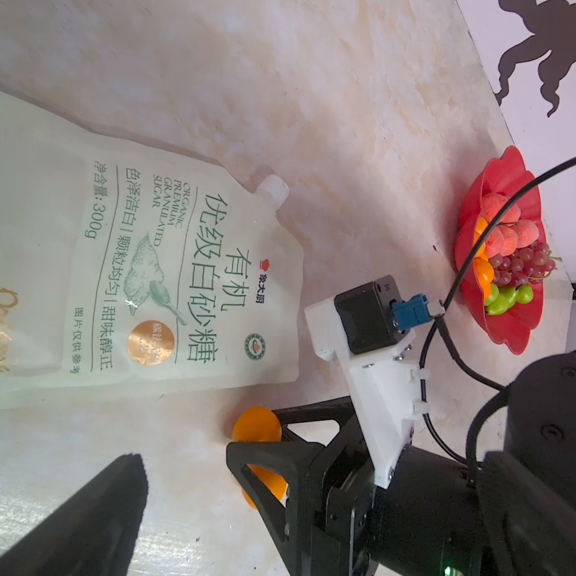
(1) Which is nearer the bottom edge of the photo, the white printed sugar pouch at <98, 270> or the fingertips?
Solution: the fingertips
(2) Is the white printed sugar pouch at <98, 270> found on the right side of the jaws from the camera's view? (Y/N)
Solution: N
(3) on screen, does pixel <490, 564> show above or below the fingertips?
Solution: below
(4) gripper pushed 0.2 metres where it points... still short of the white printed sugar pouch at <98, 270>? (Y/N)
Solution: N
